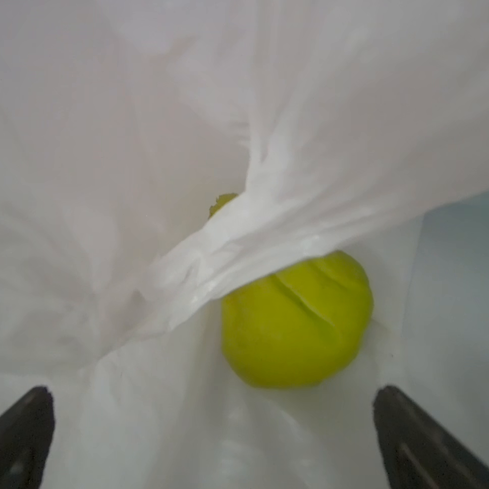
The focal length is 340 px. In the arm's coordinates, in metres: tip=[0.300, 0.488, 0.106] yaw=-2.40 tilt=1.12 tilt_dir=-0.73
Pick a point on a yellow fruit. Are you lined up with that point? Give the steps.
Yellow fruit: at (297, 315)
Going straight down, the gripper lands at: (243, 437)
Gap right in the image ≈ 0.031 m
Gap up in the image ≈ 0.034 m
Image right, in the arm's axes = (cos(yaw), sin(yaw)) = (cos(-2.40), sin(-2.40)) = (-0.737, -0.675)
Image up, in the arm's axes = (-sin(yaw), cos(yaw)) = (0.675, -0.737)
Move = gap right · image right + gap up · image up = 0.031 · (-0.737, -0.675) + 0.034 · (0.675, -0.737) = (0.000, -0.046) m
Goal = tip + move = (0.300, 0.488) + (0.000, -0.046) = (0.300, 0.442) m
Distance to move = √(0.000² + (-0.046)²) = 0.046 m
Lined up (within 0.02 m)? 0.046 ≥ 0.02, so no
